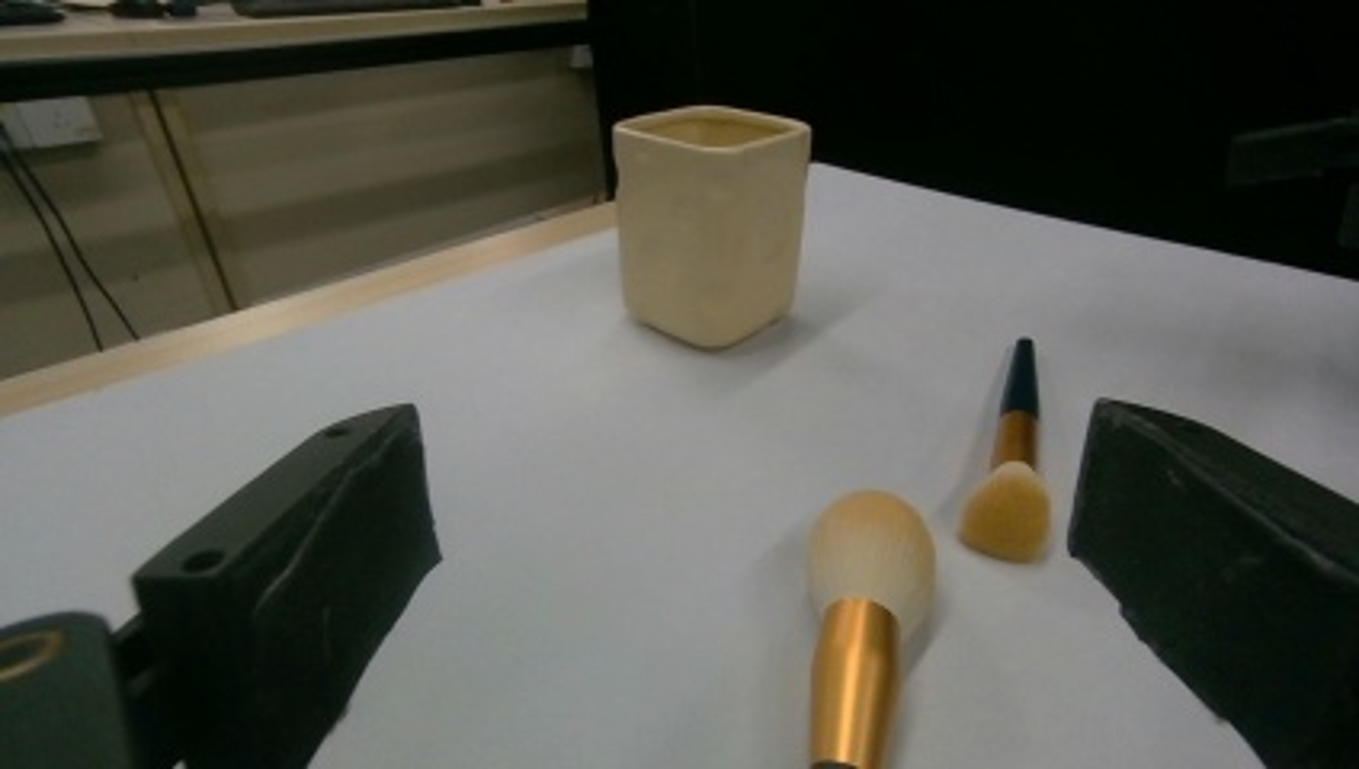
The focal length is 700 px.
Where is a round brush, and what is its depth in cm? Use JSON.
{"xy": [870, 536], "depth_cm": 21.2}
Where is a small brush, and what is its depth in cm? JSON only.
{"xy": [1008, 514], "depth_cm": 24.8}
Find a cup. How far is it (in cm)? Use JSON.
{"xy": [709, 161], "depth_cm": 31.6}
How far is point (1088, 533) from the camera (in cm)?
8.9
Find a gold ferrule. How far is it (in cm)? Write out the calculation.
Location: (857, 664)
Opposite edges: (812, 684), (899, 684)
Size in pixels = 899 - 812 = 87 px
Physical size ~ 2.3 cm
Depth = focal length * physical size / size in pixels = 700 * 2.3 / 87 = 18.5 cm
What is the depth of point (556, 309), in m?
0.419
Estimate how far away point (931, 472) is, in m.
0.293
